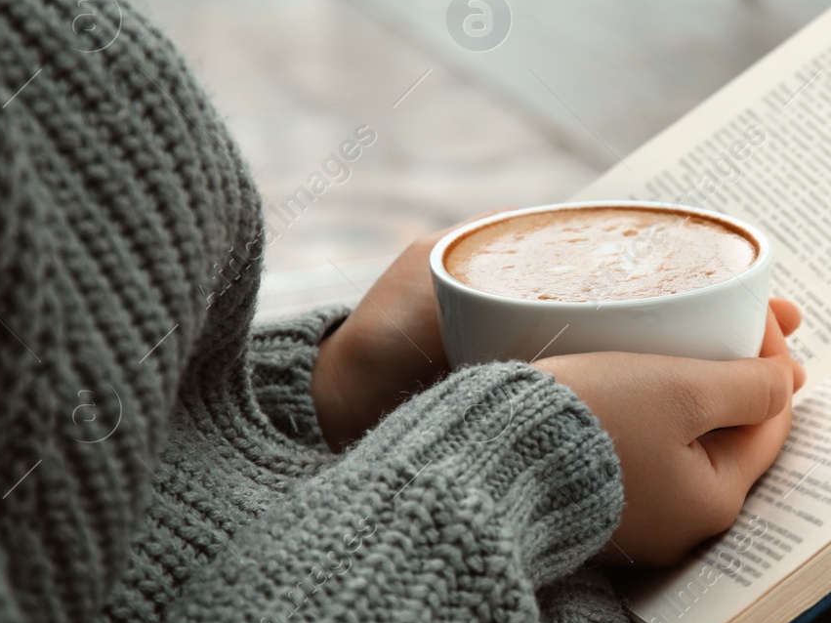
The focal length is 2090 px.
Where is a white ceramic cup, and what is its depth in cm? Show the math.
Position in the image: (606, 319)
Opposite edges: (437, 311), (766, 304)
Span in pixels = sqrt((766 - 437)**2 + (311 - 304)**2) = 329 px
Real span ~ 9.7 cm
Depth = focal length * real span / span in pixels = 2090 * 9.7 / 329 = 61.6 cm
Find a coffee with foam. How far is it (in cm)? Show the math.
Position in the image: (599, 252)
Opposite edges: (445, 259), (758, 249)
Span in pixels = sqrt((758 - 445)**2 + (259 - 249)**2) = 313 px
Real span ~ 9.8 cm
Depth = focal length * real span / span in pixels = 2090 * 9.8 / 313 = 65.4 cm
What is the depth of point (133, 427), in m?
0.51
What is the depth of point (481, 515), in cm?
56.1
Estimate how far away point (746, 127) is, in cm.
76.9
